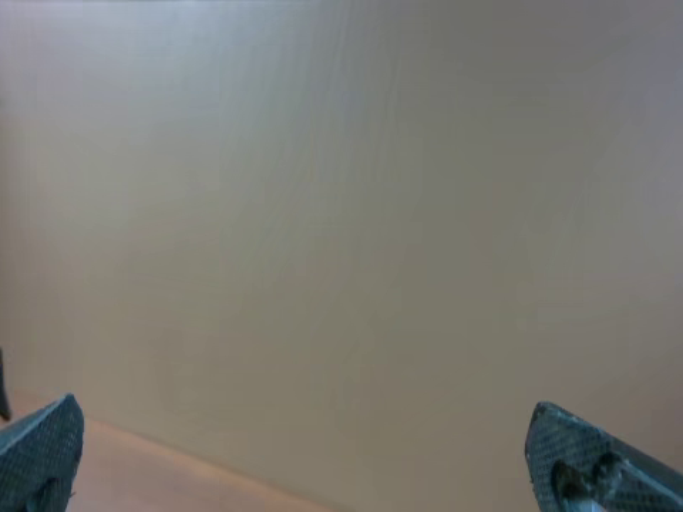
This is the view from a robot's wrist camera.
What's the front-to-back distance from the point at column 463, row 445 to the point at column 145, row 63, relative to the camera? Answer: 13.4 cm.
whats closer to the camera the point at column 78, row 134 or the point at column 453, row 342 Answer: The point at column 453, row 342 is nearer.
the depth at the point at column 403, row 121? Answer: It's 63.5 cm away.
What depth does the camera see the point at column 131, row 128 at? Answer: Maybe 75.6 cm.
Quick check: how far is the point at column 145, row 63 from the point at column 463, row 445? Answer: My estimate is 76.2 cm.
